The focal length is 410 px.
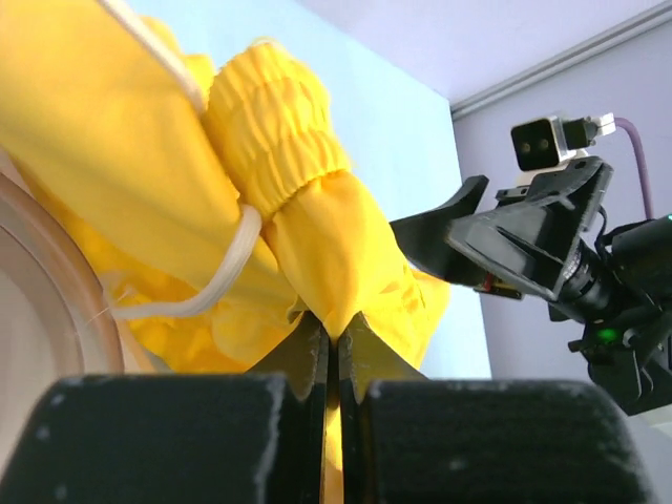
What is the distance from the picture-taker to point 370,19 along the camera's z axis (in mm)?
701

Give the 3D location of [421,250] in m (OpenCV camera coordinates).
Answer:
(0.067, -0.004, 0.338)

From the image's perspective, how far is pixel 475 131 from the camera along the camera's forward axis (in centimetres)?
98.9

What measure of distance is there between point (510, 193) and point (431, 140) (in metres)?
0.551

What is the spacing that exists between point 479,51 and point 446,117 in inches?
6.49

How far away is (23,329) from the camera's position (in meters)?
0.309

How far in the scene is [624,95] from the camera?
77.5 centimetres

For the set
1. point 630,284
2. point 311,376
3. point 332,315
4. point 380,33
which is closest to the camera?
point 311,376

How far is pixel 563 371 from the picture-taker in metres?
0.811

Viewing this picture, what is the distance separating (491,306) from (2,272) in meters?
0.857

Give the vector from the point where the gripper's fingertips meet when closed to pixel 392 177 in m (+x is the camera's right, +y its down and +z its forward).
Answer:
(0.095, -0.155, 0.582)

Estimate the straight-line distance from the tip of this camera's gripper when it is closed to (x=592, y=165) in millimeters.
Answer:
229

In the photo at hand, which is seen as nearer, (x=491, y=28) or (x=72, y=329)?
(x=72, y=329)

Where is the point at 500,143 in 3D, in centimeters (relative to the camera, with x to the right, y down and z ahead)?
(37.1, -25.9, 94.3)

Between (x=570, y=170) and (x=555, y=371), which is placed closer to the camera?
(x=570, y=170)

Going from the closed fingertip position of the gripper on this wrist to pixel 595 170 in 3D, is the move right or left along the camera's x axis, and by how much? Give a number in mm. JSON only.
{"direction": "right", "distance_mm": 174}

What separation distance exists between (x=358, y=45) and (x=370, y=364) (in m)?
0.770

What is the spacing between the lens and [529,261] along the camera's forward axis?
0.271 meters

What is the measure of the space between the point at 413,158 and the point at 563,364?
0.508 m

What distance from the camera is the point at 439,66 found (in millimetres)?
851

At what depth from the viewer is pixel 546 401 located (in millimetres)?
33

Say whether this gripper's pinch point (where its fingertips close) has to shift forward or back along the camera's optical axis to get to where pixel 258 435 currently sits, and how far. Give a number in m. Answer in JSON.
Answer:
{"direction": "back", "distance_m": 0.116}

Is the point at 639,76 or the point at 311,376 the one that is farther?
the point at 639,76

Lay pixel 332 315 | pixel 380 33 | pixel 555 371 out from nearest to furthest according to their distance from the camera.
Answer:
1. pixel 332 315
2. pixel 380 33
3. pixel 555 371

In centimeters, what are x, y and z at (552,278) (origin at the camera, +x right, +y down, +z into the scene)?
(14.0, 1.5, 26.8)

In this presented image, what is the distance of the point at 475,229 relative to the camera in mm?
254

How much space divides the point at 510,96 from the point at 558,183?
2.483ft
